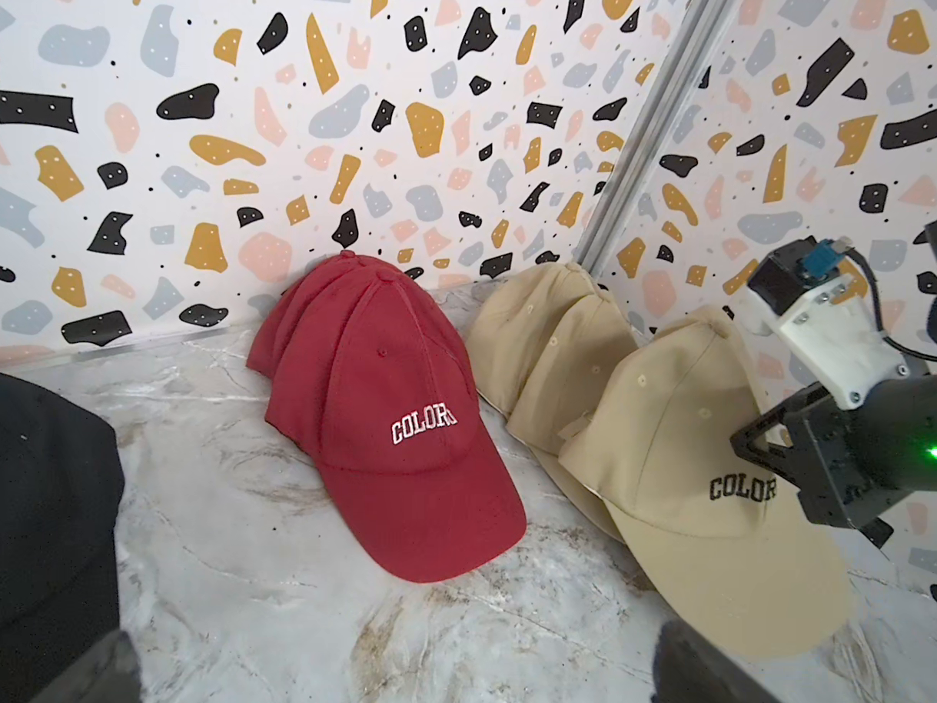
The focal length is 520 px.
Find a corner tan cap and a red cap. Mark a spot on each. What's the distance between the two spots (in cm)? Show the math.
Corner tan cap: at (748, 570), depth ≈ 38.0 cm
Red cap: at (373, 401), depth ≈ 40.6 cm
Offset across the image ≈ 30.0 cm
Depth offset = 40.6 − 38.0 = 2.6 cm
Total distance = √(offset across the image² + depth offset²) = √(30.0² + 2.6²) = 30.1 cm
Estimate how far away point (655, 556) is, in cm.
37.6
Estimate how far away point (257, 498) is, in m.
0.411
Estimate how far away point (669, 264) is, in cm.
69.7
